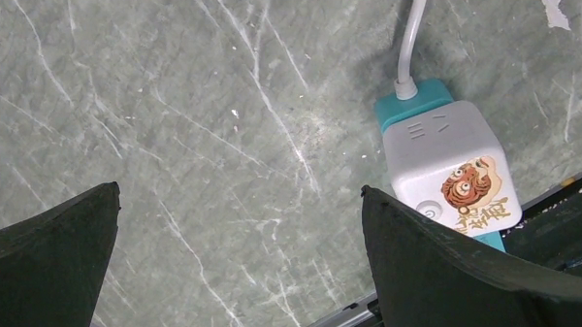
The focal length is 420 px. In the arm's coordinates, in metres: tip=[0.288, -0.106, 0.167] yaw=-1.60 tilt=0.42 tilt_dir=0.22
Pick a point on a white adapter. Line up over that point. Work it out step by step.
White adapter: at (452, 183)
Going straight down, the gripper lands at: (273, 63)
Error right in the picture ≈ 0.101 m
Error up in the picture ≈ -0.032 m
Picture right, in the arm's axes = (cos(yaw), sin(yaw)) = (cos(-1.60), sin(-1.60)) = (-0.029, -1.000)
Picture up, in the arm's axes = (-sin(yaw), cos(yaw)) = (1.000, -0.029)
Move = error right × picture right + error up × picture up = 0.101 × (-0.029, -1.000) + (-0.032) × (1.000, -0.029) = (-0.035, -0.100) m
Target = tip + move = (0.288, -0.106) + (-0.035, -0.100) = (0.253, -0.206) m
Distance to move = √((-0.035)² + (-0.100)²) = 0.106 m
Lined up to begin with (within 0.02 m)? 0.106 ≥ 0.02, so no
